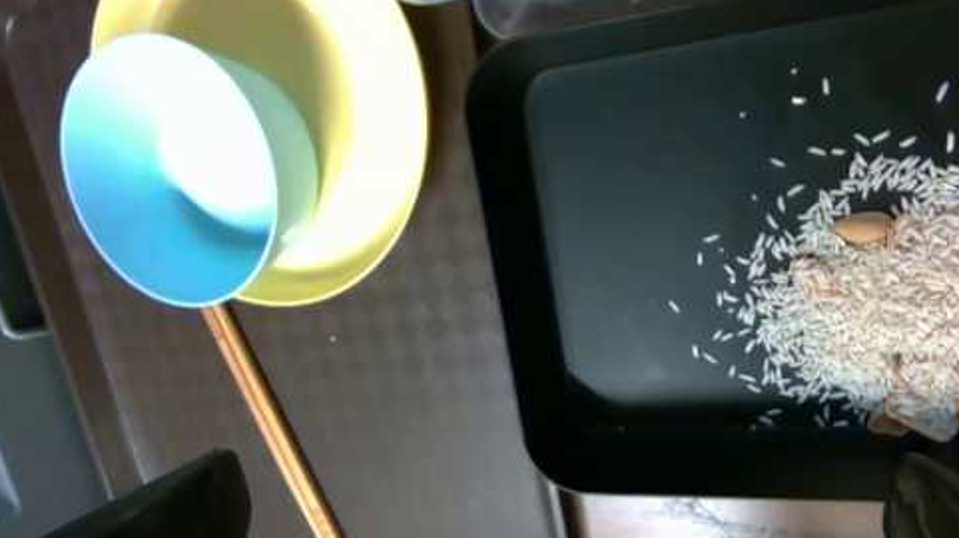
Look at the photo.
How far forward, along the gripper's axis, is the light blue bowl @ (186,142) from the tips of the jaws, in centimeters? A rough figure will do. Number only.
26
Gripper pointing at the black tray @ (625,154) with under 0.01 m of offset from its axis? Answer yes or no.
no
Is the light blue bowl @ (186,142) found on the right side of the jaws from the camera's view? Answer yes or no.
no
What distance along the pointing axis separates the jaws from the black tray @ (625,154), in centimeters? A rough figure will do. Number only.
20
